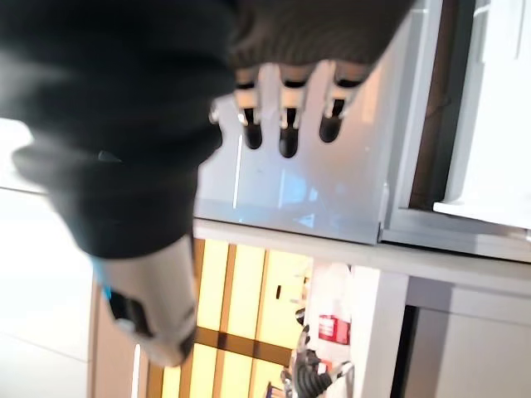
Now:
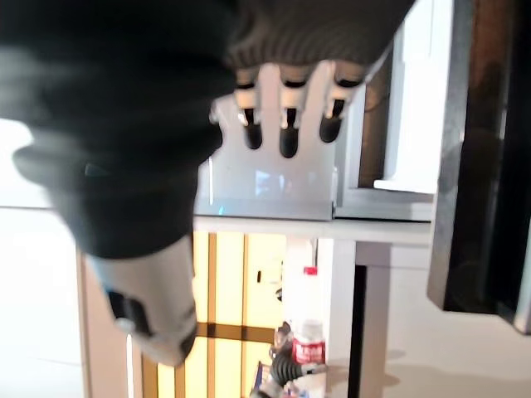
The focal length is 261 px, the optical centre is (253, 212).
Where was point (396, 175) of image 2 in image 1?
[462, 197]
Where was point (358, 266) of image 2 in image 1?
[407, 306]
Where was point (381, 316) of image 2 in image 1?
[430, 372]
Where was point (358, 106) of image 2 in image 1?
[418, 111]
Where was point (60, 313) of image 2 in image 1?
[70, 305]
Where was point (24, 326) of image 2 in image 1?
[35, 314]
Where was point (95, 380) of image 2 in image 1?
[98, 380]
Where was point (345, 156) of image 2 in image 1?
[398, 170]
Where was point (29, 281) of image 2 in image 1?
[44, 269]
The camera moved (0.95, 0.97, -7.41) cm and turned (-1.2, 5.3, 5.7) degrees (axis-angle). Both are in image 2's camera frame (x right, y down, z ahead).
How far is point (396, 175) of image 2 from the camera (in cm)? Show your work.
In image 1: (462, 197)
Lens distortion: small
With the camera's turn undone = (462, 197) rotated by (1.2, -5.3, -5.7) degrees = (423, 174)
Parallax in x = 423 - 396 = 27 px
Pixels from centre = 423 - 253 = 170 px
Depth = (focal length · move right - pixels from centre · move ahead) / parallax = (261 · 0.95 - 170 · (-7.41)) / 27 = (247.95 - (-1259.7)) / 27 = 1507.65 / 27 = 55.8 cm
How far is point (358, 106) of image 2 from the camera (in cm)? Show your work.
In image 1: (418, 111)
Lens distortion: small
With the camera's turn undone = (418, 111) rotated by (1.2, -5.3, -5.7) degrees = (377, 96)
Parallax in x = 377 - 358 = 19 px
Pixels from centre = 377 - 253 = 124 px
Depth = (focal length · move right - pixels from centre · move ahead) / parallax = (261 · 0.95 - 124 · (-7.41)) / 19 = (247.95 - (-918.84)) / 19 = 1166.79 / 19 = 61.4 cm
